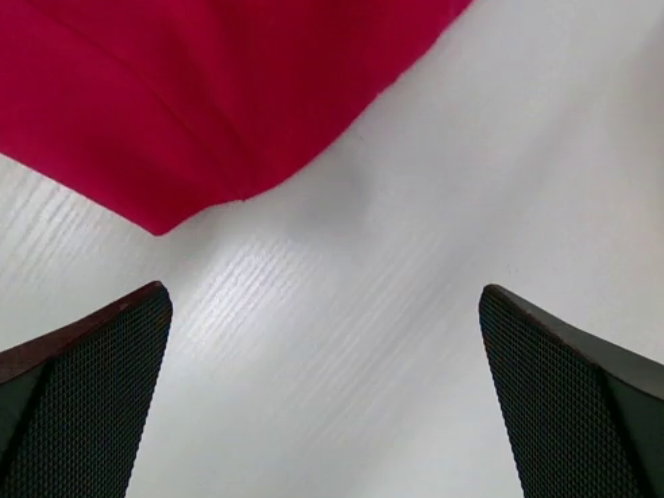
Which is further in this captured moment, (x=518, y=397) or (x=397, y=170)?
(x=397, y=170)

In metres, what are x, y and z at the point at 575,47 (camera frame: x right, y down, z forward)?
(0.101, -0.084, 0.215)

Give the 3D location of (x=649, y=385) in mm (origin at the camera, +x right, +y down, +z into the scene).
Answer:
(48, 21, 81)

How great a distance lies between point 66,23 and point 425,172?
0.143 metres

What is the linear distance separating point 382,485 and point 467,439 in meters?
0.049

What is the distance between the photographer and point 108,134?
0.180 metres

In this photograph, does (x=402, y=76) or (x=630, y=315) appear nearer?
(x=402, y=76)

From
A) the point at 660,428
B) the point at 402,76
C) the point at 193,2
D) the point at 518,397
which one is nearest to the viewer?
the point at 660,428

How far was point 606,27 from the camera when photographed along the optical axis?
21.5 centimetres

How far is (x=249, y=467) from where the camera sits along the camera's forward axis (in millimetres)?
249

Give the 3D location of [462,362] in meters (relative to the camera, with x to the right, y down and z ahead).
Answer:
(0.062, 0.054, 0.253)

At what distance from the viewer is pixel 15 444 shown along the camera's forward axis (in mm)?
80

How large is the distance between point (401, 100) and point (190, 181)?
0.287 ft

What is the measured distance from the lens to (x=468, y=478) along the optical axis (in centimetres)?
27.8

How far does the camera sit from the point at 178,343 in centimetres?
22.2

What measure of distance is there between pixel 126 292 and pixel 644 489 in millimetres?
186

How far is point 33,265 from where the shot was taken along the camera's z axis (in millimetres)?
200

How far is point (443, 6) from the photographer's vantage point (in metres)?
0.194

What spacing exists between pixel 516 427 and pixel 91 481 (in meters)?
0.094

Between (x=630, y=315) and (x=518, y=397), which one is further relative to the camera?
(x=630, y=315)

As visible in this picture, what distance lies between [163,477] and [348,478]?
0.287 feet

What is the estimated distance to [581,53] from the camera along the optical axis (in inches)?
8.53

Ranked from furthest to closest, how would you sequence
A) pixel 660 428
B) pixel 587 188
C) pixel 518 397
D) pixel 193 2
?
pixel 587 188
pixel 193 2
pixel 518 397
pixel 660 428
